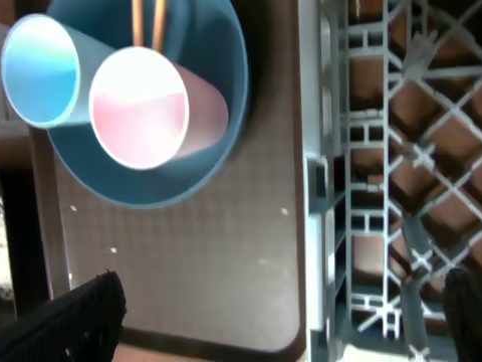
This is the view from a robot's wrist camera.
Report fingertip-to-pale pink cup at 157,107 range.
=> Around 21.0 cm.
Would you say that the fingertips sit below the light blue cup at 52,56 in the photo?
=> Yes.
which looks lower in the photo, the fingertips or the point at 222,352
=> The point at 222,352.
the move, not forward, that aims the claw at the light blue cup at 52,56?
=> Left by 17.7 cm, up by 5.3 cm.
